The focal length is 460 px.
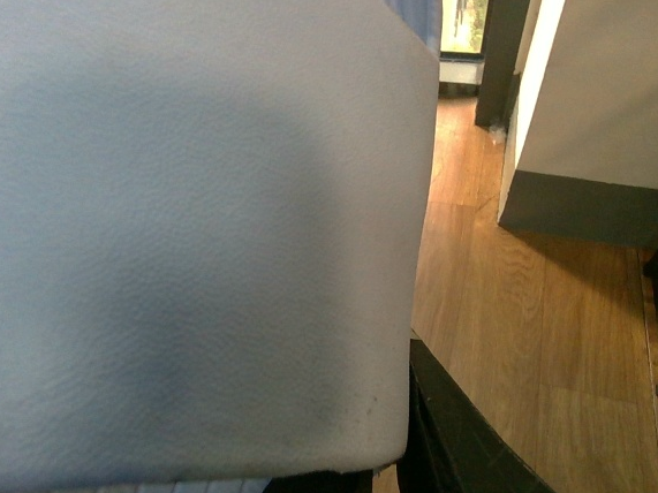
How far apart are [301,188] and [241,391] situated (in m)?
0.028

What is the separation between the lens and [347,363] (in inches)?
2.60

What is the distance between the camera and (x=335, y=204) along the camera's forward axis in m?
0.065

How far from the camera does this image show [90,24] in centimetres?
5.8

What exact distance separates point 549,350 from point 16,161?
2.052 ft

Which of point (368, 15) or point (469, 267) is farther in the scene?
point (469, 267)

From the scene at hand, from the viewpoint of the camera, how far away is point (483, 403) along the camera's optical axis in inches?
21.44

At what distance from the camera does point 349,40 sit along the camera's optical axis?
6.8cm

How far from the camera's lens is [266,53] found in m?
0.061

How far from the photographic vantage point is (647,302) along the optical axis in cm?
60.3

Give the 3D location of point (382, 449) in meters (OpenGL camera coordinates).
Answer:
(0.008, -0.029, -0.066)

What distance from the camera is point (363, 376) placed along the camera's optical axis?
68 mm

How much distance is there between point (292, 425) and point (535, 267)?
25.94 inches

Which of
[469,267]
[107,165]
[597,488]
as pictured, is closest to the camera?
[107,165]

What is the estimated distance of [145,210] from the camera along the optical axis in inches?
2.24

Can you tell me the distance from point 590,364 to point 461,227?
0.256 meters

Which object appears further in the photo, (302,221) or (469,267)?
(469,267)

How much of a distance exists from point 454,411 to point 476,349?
551mm

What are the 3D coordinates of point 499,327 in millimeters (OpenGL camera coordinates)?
(224, -107, -600)

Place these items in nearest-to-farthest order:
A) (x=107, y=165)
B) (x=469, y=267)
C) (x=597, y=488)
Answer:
(x=107, y=165) → (x=597, y=488) → (x=469, y=267)

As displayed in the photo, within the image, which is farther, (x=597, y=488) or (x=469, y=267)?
(x=469, y=267)

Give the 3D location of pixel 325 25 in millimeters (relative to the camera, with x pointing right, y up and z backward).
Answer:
(0, 32, -66)

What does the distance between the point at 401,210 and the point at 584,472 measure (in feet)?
1.835
